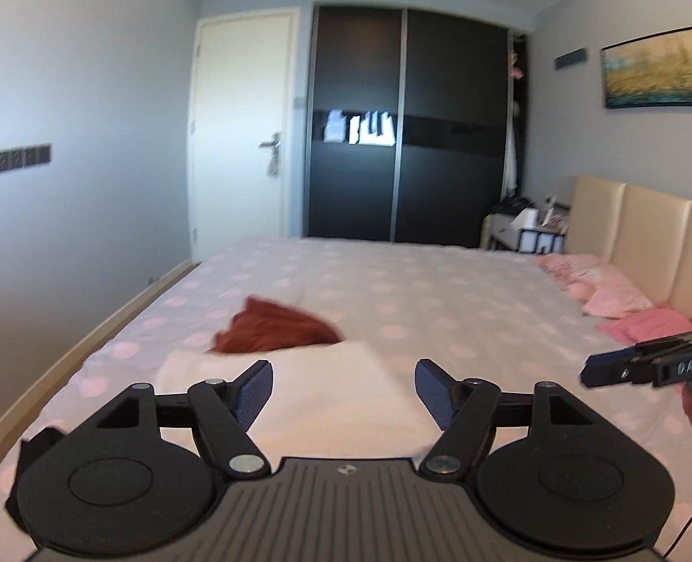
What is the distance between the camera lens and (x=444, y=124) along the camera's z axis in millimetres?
2363

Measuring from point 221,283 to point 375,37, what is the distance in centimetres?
225.2

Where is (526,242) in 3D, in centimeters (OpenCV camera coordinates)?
(112.3, -24.6, 187.0)

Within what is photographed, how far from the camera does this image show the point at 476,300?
1097 millimetres

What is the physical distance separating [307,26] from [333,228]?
5.598ft

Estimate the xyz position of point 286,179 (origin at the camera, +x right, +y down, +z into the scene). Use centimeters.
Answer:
(-46.7, -79.1, 251.0)

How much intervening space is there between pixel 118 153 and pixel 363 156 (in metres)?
1.760

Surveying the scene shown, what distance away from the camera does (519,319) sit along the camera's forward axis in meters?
0.971

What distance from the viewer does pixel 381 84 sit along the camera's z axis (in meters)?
2.268

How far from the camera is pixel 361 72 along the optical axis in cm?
223.7

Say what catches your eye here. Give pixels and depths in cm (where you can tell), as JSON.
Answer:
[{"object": "beige headboard", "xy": [632, 229], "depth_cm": 117.2}, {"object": "folded white garment", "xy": [300, 391]}, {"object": "rust-red garment", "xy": [277, 328], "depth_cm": 59.1}, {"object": "bed", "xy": [434, 283], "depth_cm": 123.5}]

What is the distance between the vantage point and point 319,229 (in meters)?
2.694

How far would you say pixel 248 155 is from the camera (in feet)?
8.004

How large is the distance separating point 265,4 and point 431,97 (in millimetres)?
1573

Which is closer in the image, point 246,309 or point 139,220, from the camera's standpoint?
point 246,309

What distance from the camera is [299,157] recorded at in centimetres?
245.6

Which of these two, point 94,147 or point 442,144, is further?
point 442,144

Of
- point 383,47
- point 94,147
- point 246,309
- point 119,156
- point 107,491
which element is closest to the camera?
point 107,491
